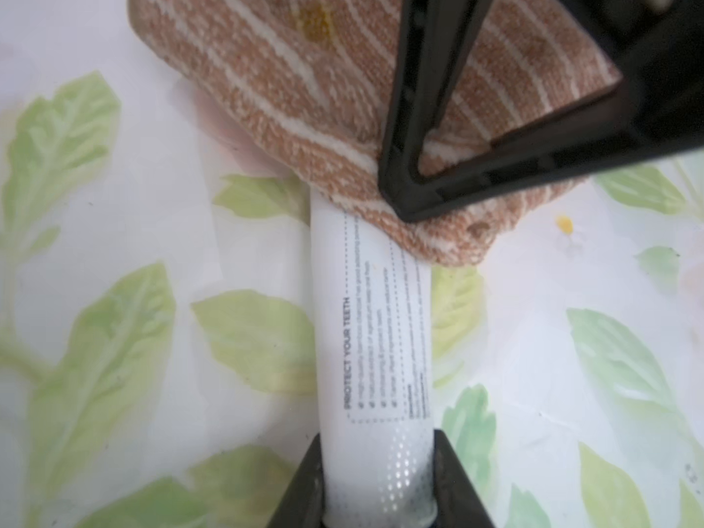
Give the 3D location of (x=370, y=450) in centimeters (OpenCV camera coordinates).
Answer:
(0.5, 4.1, 7.7)

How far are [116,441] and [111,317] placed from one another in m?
0.031

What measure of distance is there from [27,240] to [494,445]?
151 mm

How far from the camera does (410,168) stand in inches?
3.43

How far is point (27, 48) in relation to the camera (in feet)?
0.399

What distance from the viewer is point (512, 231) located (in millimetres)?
124

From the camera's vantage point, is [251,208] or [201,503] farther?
[251,208]

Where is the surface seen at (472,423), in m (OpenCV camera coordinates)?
(0.039, 0.048, 0.103)

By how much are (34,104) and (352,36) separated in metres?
0.104

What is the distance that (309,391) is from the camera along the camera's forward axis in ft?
0.331

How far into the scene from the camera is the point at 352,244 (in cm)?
9.8

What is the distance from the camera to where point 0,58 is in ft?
0.392

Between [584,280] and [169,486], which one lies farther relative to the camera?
[584,280]

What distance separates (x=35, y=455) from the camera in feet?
0.302

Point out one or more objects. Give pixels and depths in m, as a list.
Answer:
- toothpaste tube (376, 338): 0.088 m

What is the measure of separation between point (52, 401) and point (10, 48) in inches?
4.27

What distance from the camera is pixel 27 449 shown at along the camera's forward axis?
0.303ft
